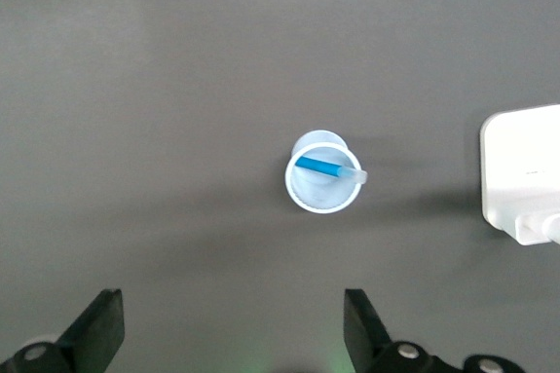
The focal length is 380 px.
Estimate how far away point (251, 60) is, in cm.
51.5
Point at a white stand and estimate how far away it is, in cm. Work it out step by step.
Position in the image: (519, 140)
Opposite edges: (520, 110), (520, 243)
Size in the image = 243 - 110 = 133 px
Actual size ≈ 17.5 cm
Depth = focal length × actual size / size in the image = 380 × 17.5 / 133 = 50.0 cm
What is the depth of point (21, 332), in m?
0.686
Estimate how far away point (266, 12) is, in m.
0.496
